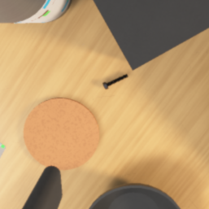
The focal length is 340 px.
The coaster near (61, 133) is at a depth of 40.9 cm.
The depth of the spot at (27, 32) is 38.6 cm.
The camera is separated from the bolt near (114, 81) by 38.8 cm.
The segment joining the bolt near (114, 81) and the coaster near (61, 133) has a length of 9.0 cm.
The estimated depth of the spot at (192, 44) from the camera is 37.9 cm.
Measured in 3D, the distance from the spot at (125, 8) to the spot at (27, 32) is 13.0 cm.
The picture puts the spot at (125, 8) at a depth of 31.2 cm.
